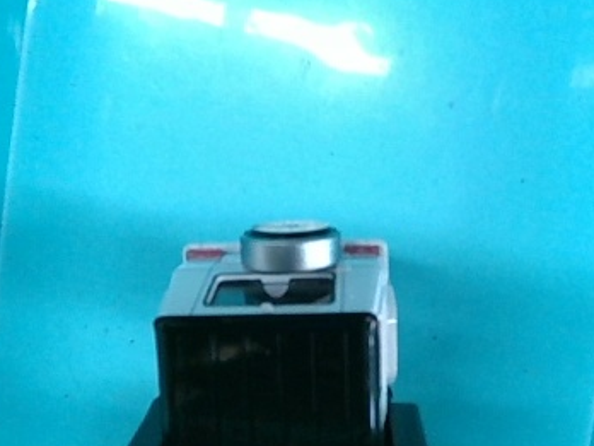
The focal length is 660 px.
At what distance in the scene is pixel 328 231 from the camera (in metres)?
0.146

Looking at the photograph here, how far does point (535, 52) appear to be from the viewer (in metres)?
0.224

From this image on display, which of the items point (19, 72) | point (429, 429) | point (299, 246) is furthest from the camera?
point (429, 429)

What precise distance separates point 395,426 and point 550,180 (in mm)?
126

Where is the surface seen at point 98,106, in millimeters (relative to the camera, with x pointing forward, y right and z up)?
(223, -66, 39)

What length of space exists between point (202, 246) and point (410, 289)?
0.318 feet

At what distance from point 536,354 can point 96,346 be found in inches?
6.14

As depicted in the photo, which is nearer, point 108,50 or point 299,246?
point 299,246

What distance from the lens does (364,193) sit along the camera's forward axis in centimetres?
23.0

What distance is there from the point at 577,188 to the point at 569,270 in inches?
1.17

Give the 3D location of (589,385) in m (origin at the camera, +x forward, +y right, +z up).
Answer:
(0.239, 0.108, -0.060)

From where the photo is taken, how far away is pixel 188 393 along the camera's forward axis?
13.0 cm

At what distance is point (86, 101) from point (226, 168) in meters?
0.051

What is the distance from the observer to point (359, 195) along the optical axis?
0.754 ft

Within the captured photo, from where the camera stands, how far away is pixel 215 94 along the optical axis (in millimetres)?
224

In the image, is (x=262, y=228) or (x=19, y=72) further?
(x=19, y=72)

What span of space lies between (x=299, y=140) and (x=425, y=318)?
0.077 metres

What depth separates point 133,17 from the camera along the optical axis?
22.0 cm

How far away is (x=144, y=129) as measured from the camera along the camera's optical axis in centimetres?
22.4

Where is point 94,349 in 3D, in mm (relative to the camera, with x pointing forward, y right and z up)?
(232, -69, -43)

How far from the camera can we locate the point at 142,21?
22.0cm

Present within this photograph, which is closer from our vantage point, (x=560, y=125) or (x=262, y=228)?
(x=262, y=228)

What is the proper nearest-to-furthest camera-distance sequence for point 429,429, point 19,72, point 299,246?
point 299,246, point 19,72, point 429,429
